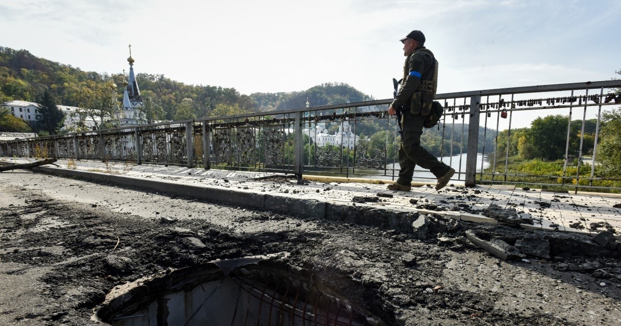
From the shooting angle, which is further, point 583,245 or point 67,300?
point 583,245

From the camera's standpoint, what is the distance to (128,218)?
372 cm

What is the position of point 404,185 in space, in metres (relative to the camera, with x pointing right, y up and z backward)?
(1.50, -0.35, -4.46)

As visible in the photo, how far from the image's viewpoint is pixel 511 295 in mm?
1802

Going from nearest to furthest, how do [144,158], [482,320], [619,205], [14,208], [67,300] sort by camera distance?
[482,320]
[67,300]
[619,205]
[14,208]
[144,158]

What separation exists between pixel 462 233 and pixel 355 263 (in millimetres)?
1151

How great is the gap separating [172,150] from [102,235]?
745 cm

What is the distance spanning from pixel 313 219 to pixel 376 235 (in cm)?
87

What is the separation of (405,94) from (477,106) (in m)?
1.55

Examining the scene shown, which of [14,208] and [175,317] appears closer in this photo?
[175,317]

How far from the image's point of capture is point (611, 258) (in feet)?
7.11

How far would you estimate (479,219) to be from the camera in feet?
9.05

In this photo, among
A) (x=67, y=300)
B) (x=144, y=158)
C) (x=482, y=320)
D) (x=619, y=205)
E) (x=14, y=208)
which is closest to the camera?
(x=482, y=320)

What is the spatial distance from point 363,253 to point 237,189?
278 cm

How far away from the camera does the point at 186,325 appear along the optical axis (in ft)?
9.05

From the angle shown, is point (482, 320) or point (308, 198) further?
point (308, 198)

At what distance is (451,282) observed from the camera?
1979 millimetres

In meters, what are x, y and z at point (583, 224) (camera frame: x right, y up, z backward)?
(2.49, -0.56, -2.56)

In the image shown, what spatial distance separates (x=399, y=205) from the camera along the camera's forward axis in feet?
10.8

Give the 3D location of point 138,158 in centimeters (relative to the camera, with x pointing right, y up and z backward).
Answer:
(-696, 19, -1140)

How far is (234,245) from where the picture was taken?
2.90 metres

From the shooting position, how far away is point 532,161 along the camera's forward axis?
52.9 metres

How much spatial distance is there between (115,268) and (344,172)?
4406 mm
